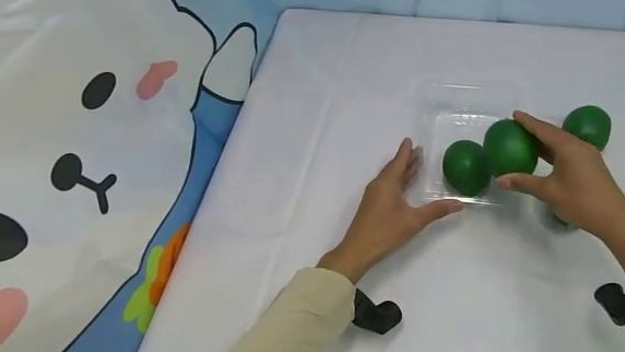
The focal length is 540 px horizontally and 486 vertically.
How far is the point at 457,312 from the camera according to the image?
0.563 meters

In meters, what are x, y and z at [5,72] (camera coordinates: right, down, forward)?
(-0.206, -0.081, 0.410)

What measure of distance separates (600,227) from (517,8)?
434 millimetres

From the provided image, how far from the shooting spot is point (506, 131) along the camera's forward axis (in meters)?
0.507

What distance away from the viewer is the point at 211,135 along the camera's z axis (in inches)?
27.44

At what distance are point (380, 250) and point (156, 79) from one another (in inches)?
11.75

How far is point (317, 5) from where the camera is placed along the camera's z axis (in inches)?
31.07

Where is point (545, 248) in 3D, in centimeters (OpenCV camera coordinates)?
(25.8, 9.2, 57.5)

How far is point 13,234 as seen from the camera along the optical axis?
1.432 ft

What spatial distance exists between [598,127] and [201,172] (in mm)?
475

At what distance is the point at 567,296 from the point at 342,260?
0.242 metres

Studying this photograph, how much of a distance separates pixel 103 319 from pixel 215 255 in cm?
13.4

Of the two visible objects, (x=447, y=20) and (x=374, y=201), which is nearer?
(x=374, y=201)

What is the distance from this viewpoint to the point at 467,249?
1.948ft

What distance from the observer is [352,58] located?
0.741 m

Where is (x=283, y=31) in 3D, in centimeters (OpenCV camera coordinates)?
(-4.2, -23.6, 79.2)

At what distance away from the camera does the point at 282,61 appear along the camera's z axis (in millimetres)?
768

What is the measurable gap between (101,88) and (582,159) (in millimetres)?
428

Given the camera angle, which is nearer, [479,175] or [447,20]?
[479,175]

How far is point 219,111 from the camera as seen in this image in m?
0.703
